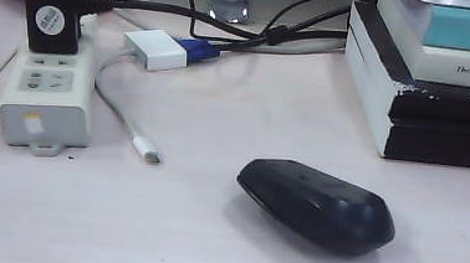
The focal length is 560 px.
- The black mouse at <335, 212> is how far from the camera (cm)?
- 30.2 centimeters from the camera.
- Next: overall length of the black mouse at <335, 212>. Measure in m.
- It comes to about 0.097 meters.
